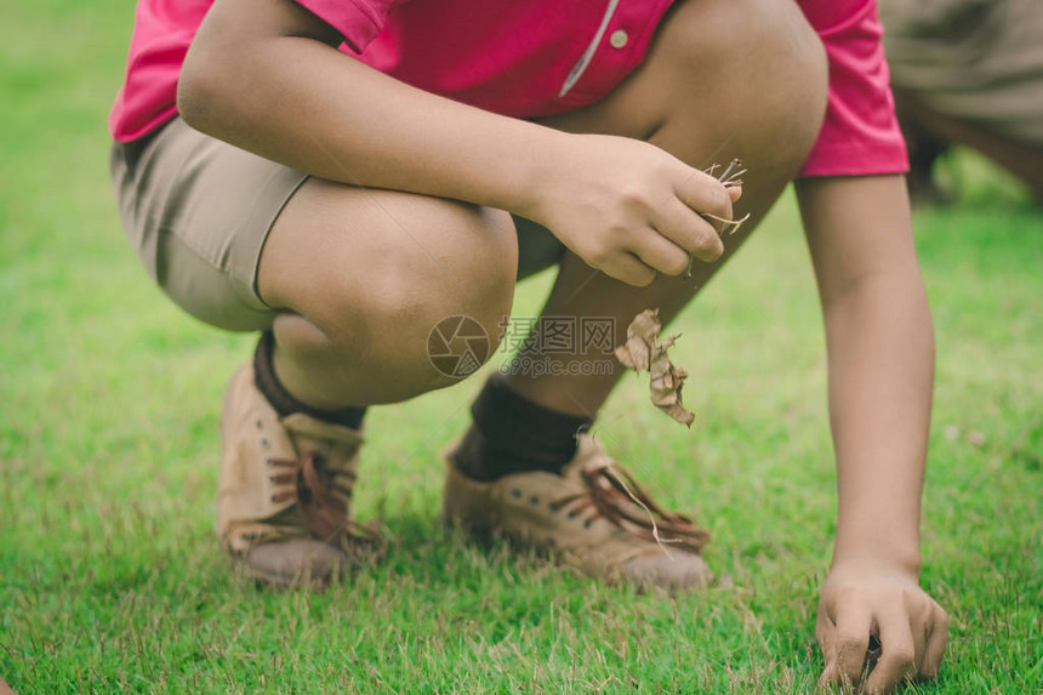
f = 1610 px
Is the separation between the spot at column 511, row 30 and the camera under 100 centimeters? yes
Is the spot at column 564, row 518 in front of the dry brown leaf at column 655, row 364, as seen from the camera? no
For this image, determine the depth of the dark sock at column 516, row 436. About 99.2 centimeters.
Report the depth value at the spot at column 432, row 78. Roughly 87.1 centimeters.
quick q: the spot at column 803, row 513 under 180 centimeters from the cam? yes
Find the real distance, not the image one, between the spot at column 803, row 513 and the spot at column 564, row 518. ~16.9 centimeters
